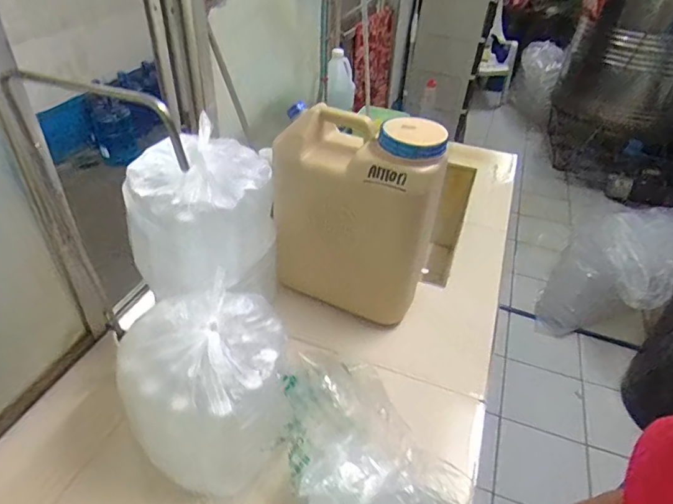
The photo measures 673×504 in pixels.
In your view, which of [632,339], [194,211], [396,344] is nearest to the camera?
[194,211]

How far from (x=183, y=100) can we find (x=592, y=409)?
72.34 inches

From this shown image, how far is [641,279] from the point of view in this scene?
169.1cm

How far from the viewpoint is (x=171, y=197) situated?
72.6 cm

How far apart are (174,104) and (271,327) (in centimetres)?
61.6

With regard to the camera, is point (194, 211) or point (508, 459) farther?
point (508, 459)

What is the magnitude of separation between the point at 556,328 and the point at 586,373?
0.230 meters

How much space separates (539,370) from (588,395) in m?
0.197

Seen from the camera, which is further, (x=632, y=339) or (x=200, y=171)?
(x=632, y=339)

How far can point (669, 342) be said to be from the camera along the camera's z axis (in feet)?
6.067

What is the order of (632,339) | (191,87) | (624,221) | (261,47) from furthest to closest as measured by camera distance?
(632,339) → (624,221) → (261,47) → (191,87)

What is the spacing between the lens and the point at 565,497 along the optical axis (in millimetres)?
1628

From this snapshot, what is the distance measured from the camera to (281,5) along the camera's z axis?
1.470 m

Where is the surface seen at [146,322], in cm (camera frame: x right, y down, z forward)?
(-27.8, 10.3, 68.3)

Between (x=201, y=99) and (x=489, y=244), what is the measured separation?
90.4 centimetres

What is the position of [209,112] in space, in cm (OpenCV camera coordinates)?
(-29.5, -32.5, 108.5)

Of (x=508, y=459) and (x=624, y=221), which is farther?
(x=624, y=221)

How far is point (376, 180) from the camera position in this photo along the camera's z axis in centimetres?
83.1

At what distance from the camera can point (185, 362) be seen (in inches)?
25.88

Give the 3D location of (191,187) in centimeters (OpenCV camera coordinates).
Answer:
(-22.9, -10.2, 73.4)

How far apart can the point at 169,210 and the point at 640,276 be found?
64.88 inches

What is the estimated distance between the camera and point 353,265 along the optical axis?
934 millimetres

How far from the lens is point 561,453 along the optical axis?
1.690 metres
